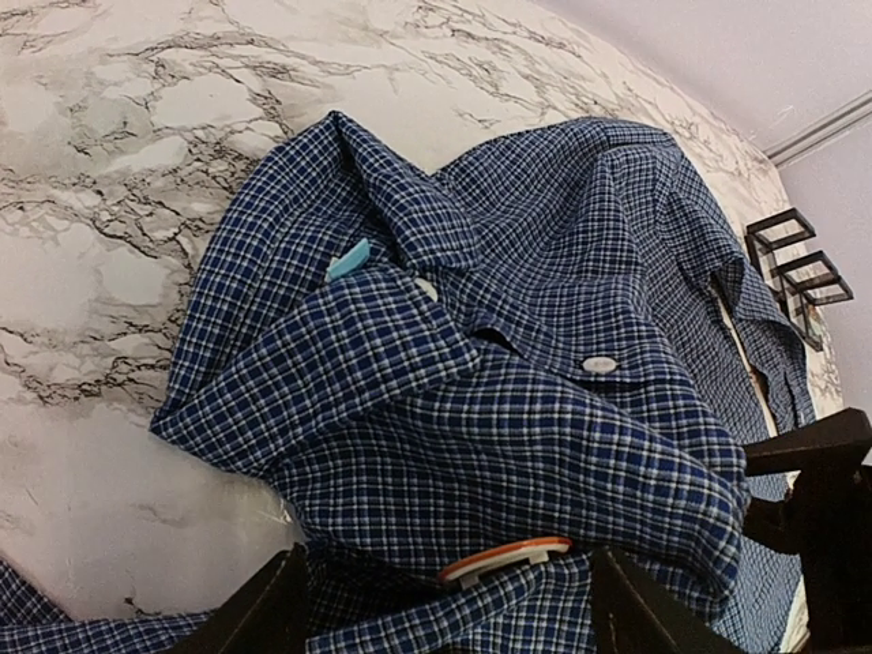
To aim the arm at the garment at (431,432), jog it 0.5 centimeters left and 0.2 centimeters up.
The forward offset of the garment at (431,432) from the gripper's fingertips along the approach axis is 5.2 centimeters.
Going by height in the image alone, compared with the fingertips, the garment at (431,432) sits higher.
